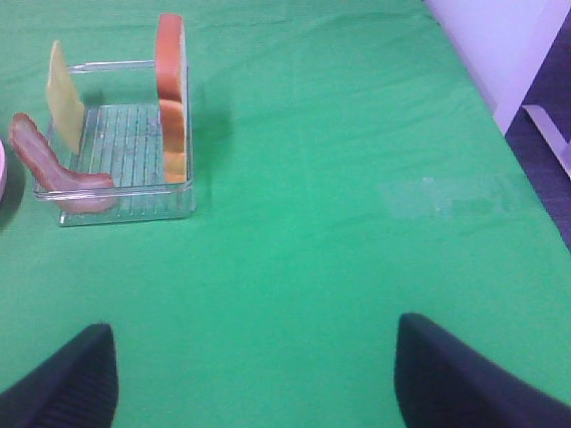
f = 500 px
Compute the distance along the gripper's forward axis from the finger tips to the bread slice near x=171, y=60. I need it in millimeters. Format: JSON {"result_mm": 325}
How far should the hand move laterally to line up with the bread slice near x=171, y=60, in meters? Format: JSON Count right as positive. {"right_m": -0.057}
